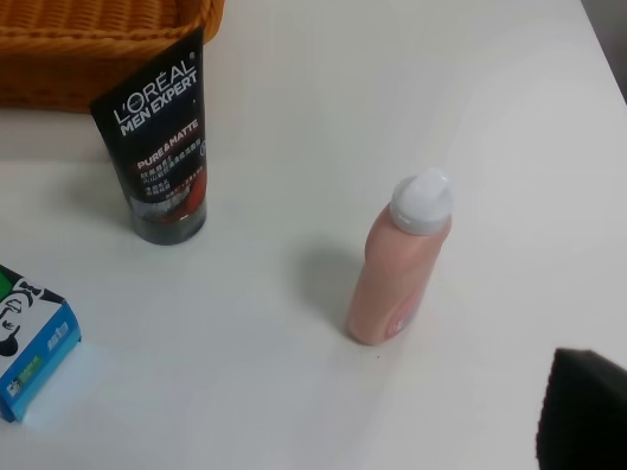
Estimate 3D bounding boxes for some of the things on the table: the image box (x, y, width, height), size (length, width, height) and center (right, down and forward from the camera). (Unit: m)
pink bottle: [347, 169, 106, 176], [0.040, 0.029, 0.113], [0.041, 0.020, 0.375] m
black facial cleanser tube: [91, 28, 115, 216], [0.071, 0.026, 0.124], [-0.080, -0.039, 0.398] m

